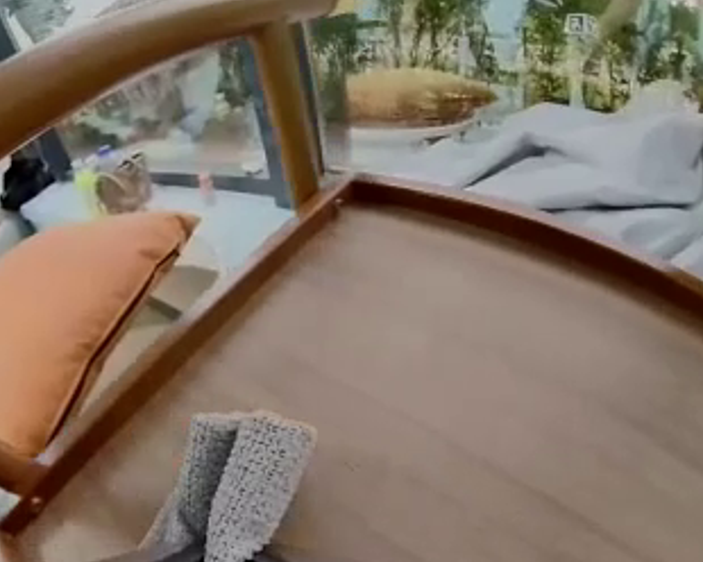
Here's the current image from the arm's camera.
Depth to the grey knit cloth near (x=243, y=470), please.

8.2 centimeters

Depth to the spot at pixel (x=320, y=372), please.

13.9 centimeters

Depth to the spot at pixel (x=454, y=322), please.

15.8 centimeters

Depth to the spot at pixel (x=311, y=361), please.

14.4 centimeters

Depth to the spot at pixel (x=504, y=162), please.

55.6 centimeters

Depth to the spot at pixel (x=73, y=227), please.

49.1 centimeters

